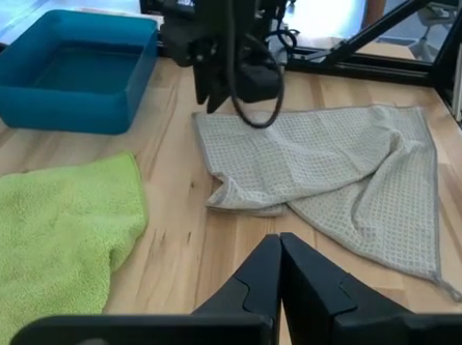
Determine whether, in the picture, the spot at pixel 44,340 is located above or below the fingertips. In the picture, the spot at pixel 44,340 is below the fingertips.
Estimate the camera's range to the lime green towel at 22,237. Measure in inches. It's 13.4 inches away.
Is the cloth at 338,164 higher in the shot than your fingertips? Yes.
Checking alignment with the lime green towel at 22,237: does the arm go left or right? I'm going with left.
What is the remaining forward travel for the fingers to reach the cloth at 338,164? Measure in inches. 13.9 inches from the fingertips.
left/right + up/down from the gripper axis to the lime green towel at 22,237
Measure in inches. You'd move 9.4 inches left and 4.2 inches down.
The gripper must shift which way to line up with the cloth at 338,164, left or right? Right.
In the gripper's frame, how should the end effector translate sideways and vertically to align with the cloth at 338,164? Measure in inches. It's 4.6 inches right and 2.7 inches down in the gripper's frame.
